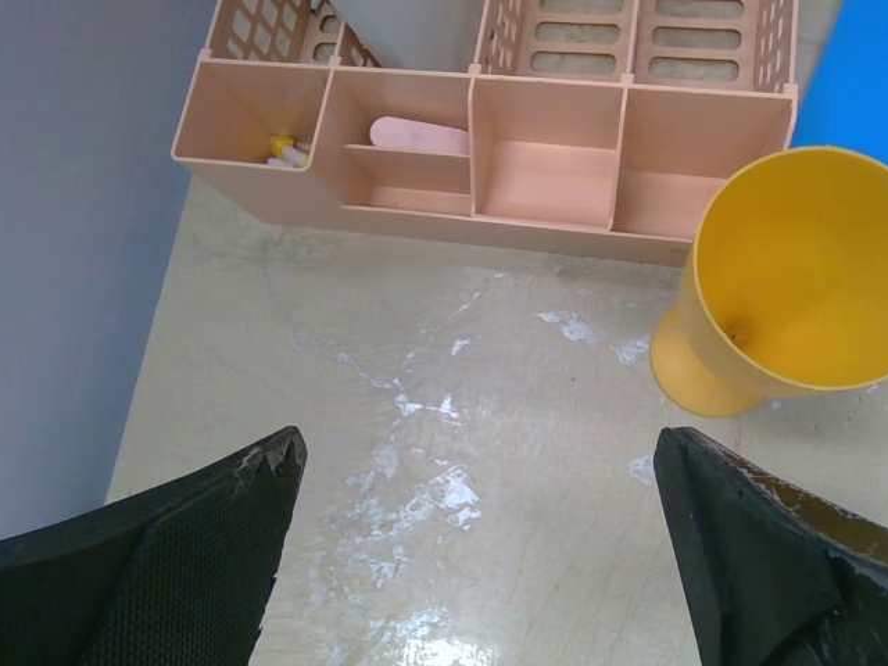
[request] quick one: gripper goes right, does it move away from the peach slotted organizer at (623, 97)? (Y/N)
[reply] N.
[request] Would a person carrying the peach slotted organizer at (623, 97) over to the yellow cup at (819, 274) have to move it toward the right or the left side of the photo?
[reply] Right.
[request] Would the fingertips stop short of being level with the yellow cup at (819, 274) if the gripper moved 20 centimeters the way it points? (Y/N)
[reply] N.
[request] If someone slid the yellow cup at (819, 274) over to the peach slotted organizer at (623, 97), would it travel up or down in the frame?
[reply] Up.
